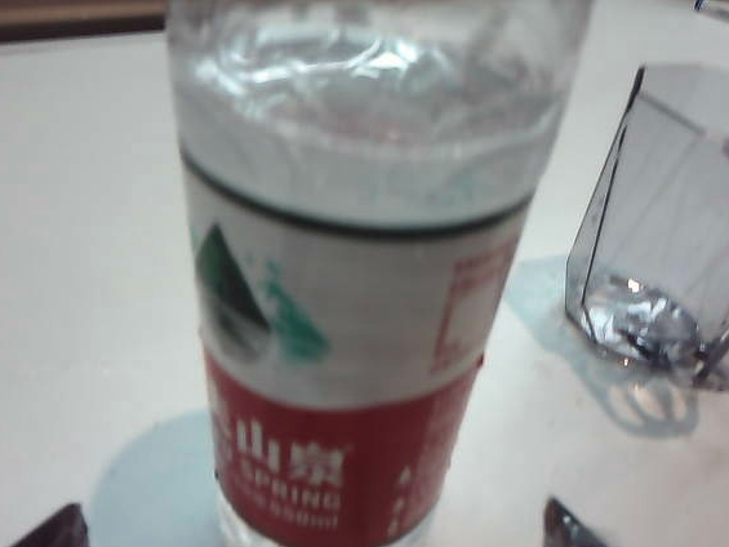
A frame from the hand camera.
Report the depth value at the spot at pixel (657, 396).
23.7 cm.
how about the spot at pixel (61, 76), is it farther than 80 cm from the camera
No.
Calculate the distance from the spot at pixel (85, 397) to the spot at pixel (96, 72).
31.1 cm.
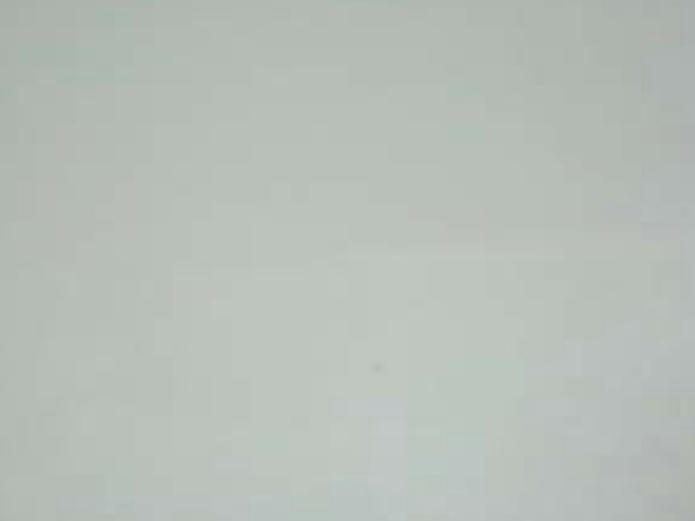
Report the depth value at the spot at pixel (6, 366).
29.7 cm.
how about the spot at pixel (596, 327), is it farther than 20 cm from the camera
Yes.
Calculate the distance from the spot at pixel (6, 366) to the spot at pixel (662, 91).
25.3 cm.
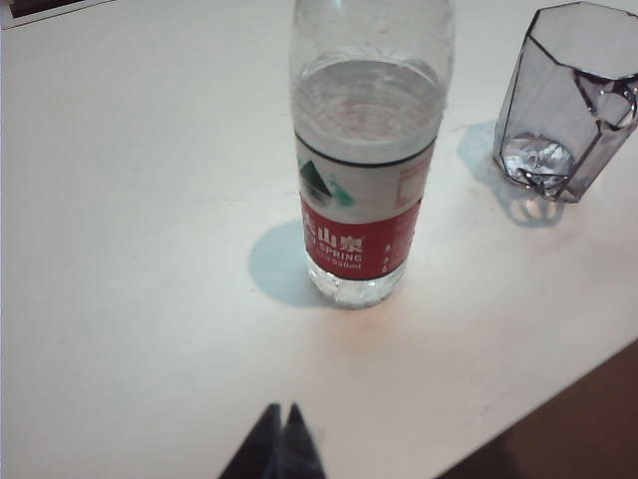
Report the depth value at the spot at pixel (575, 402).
24.9 cm.
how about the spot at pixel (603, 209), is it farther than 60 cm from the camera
No.
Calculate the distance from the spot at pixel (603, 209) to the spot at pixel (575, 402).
14.9 cm.
